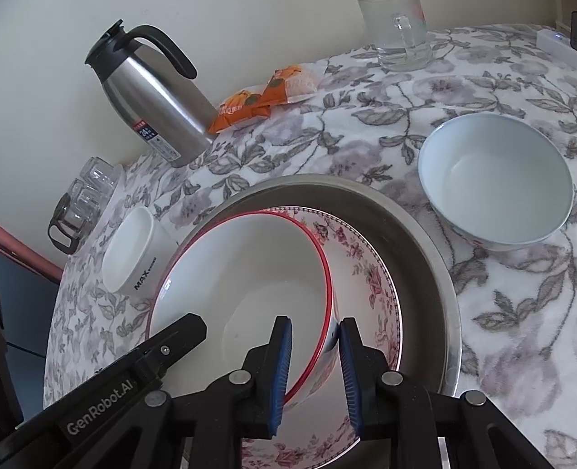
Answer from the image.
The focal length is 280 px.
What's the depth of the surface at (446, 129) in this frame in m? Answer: 0.174 meters or so.
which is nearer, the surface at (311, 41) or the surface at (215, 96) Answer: It's the surface at (311, 41).
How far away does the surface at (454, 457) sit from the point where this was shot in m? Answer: Approximately 0.047 meters.
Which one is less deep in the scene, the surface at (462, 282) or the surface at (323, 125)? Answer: The surface at (462, 282), by the look of it.
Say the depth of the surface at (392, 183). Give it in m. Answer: Roughly 0.234 meters.
